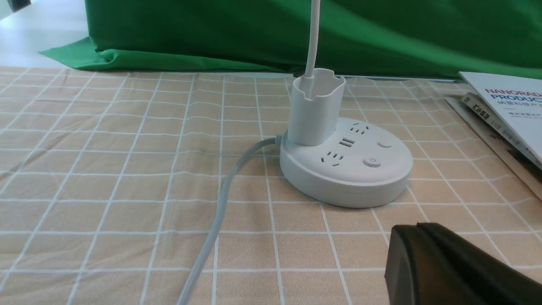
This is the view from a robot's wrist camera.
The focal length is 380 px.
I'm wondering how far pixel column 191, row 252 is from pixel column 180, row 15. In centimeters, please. 40.0cm
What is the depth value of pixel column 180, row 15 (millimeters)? 569mm
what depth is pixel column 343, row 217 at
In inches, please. 13.5in
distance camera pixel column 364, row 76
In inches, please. 24.0in
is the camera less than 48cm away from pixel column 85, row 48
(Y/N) N
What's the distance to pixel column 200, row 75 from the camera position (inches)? 22.8in
